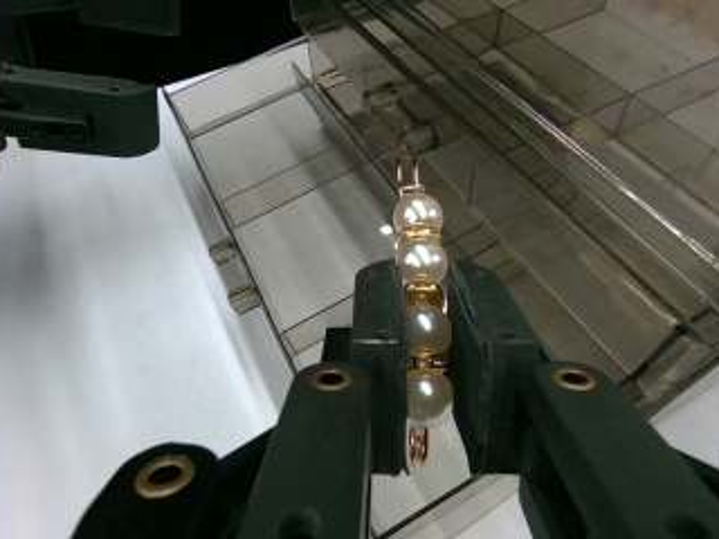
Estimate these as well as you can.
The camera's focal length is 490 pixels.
Give the pixel coordinates of a pearl hair clip.
column 416, row 279
Any open drawer in view? Reply YES or NO.
YES.
Taking 0.3 m as the threshold, is the spot at column 243, row 299 beyond it from the camera? Reply YES or NO.
NO.
